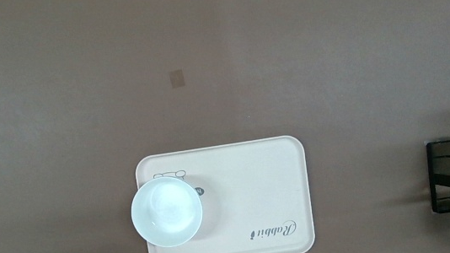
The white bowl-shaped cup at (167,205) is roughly 118mm across.
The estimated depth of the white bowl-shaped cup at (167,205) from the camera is 584mm.
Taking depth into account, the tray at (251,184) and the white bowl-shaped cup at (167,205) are 157mm apart.
